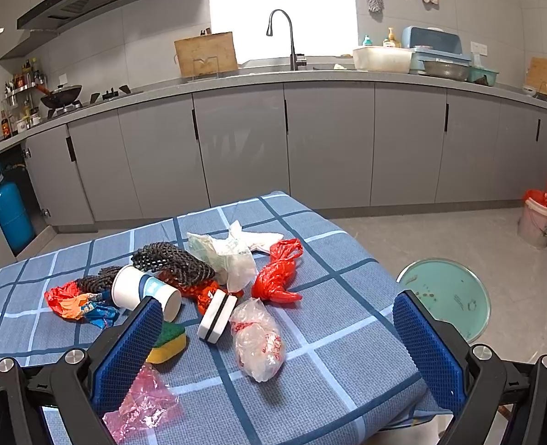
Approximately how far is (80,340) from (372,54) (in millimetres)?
1437

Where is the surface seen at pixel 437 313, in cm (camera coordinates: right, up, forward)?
(41.2, -23.3, 60.6)

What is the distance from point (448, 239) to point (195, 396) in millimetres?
1420

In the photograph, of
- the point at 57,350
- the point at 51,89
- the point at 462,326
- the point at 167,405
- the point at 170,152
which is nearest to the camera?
the point at 167,405

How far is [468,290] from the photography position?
0.511m

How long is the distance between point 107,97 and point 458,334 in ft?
6.004

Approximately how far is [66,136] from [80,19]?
102.6 centimetres

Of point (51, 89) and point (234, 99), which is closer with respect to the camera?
point (234, 99)

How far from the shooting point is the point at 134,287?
0.348 meters

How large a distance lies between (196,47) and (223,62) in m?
0.191

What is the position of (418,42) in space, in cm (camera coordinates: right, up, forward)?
(86.9, 107.1, 128.1)

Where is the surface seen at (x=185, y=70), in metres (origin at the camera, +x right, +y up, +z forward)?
(-0.532, 0.915, 1.477)

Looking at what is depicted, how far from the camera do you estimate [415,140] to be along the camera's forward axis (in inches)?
49.72

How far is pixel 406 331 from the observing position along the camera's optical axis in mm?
97

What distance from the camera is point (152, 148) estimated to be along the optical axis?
132.4 centimetres

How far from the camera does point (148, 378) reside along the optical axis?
0.915 feet

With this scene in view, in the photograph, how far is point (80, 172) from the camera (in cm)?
139.3

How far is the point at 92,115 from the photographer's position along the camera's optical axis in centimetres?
122.0

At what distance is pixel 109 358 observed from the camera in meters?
0.069

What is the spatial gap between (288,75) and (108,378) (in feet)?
4.199

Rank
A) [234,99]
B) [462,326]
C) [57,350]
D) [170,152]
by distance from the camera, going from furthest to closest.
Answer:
[170,152], [234,99], [462,326], [57,350]

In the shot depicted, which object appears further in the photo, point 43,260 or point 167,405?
point 43,260
